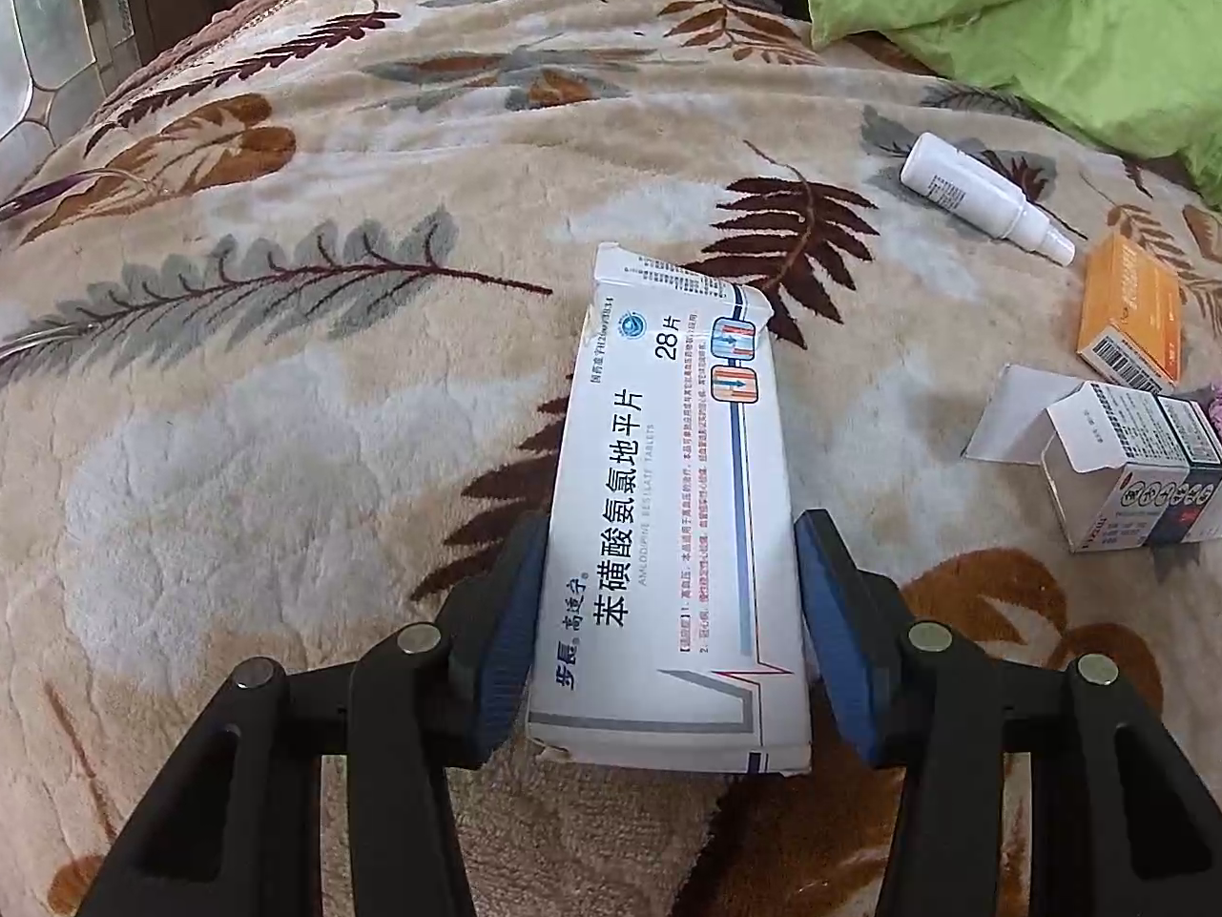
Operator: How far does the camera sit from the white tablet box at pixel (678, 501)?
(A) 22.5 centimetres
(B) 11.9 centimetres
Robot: (B)
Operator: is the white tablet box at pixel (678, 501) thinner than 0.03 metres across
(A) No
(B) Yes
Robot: (A)
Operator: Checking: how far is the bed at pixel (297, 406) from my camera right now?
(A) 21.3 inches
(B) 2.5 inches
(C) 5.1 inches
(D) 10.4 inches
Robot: (C)
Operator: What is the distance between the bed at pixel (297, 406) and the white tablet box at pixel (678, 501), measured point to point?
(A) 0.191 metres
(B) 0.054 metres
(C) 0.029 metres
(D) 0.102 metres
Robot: (D)
